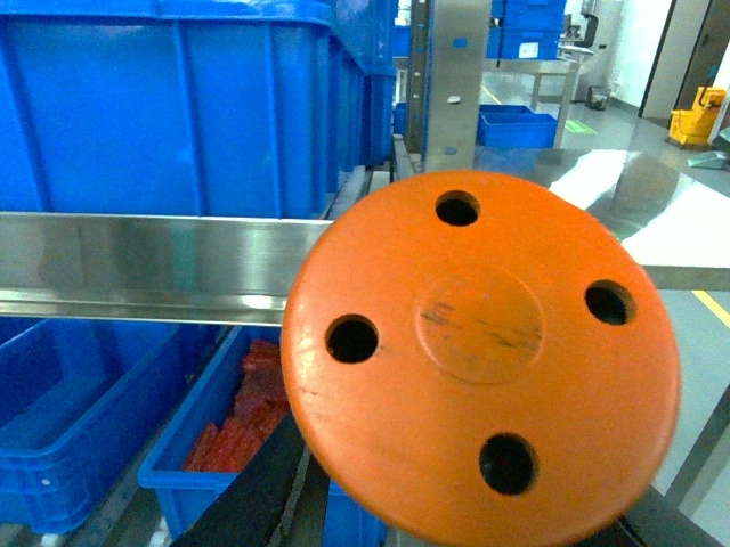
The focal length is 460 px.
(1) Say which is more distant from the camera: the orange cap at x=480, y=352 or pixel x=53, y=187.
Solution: pixel x=53, y=187
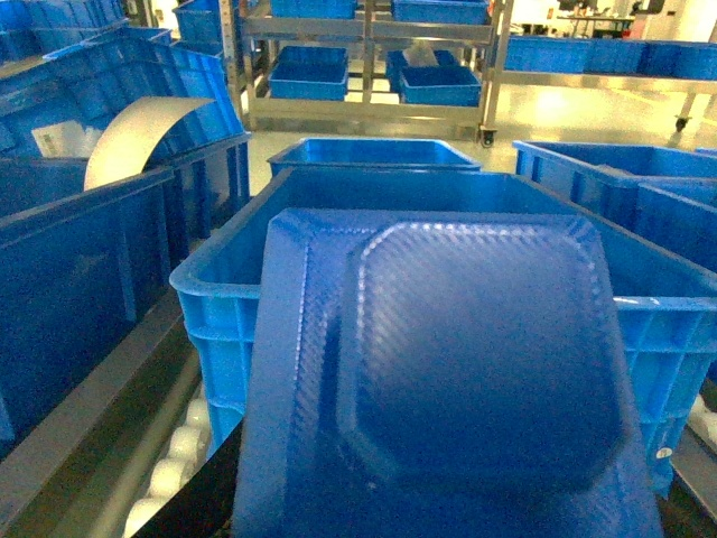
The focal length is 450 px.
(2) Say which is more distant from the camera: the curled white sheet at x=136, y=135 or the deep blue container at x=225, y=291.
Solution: the curled white sheet
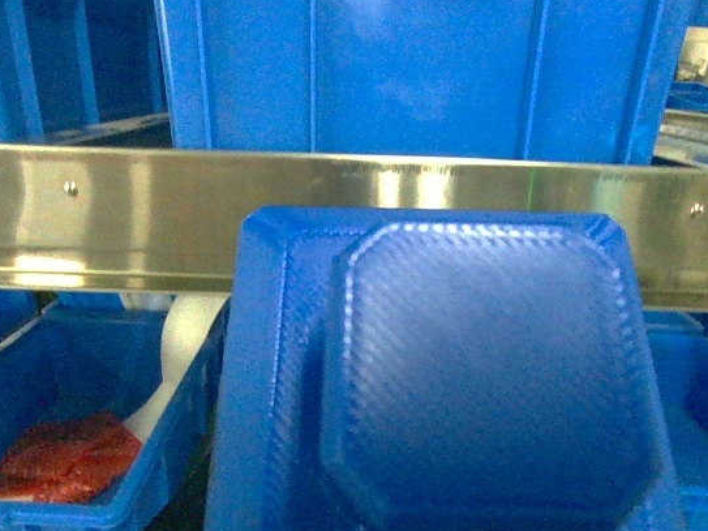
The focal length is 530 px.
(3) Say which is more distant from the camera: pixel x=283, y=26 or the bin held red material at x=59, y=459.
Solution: the bin held red material at x=59, y=459
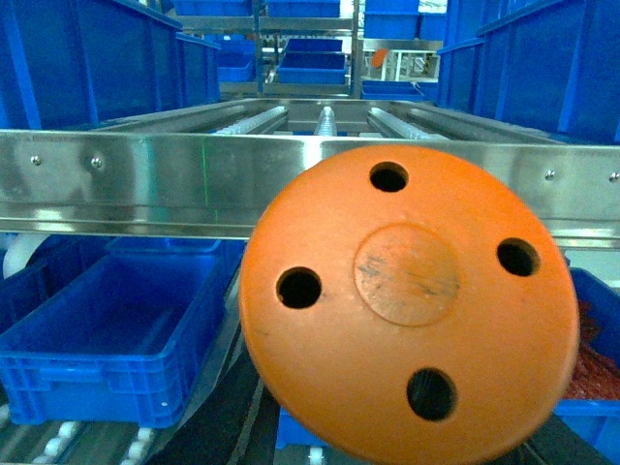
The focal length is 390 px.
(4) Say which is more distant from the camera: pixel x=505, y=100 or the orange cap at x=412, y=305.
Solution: pixel x=505, y=100
